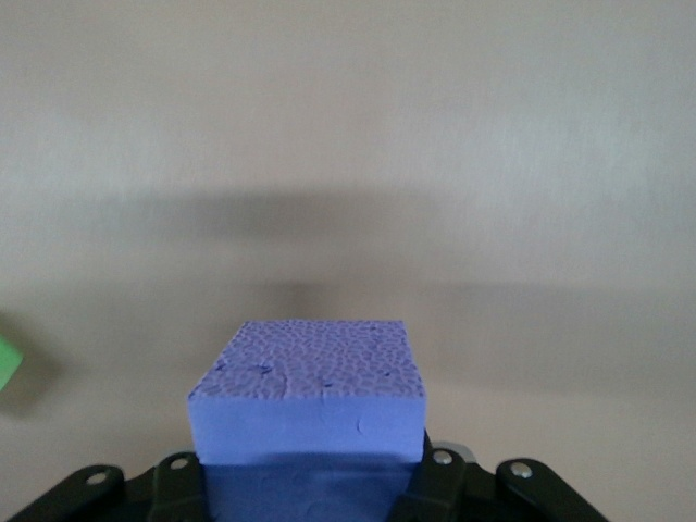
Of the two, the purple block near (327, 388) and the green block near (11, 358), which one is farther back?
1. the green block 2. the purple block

1

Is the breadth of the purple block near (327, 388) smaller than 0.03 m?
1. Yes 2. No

2

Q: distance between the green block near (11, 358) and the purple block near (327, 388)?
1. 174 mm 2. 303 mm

2

